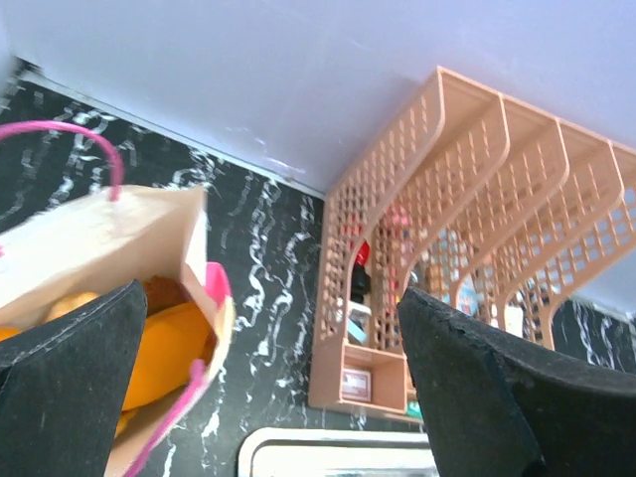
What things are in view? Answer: A bag, a slotted organizer, a tray, black gripper fingers
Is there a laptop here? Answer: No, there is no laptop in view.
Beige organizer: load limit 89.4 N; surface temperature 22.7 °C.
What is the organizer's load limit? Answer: The organizer's load limit is 89.4 N.
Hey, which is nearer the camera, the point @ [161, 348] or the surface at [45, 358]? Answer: surface at [45, 358]
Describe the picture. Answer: Two black gripper fingers reach over a dark marbled surface holding an open bag with orange items inside, a beige slotted organizer with small items, and part of a light tray with a metallic-looking rim.
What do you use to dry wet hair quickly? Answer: A hair dryer
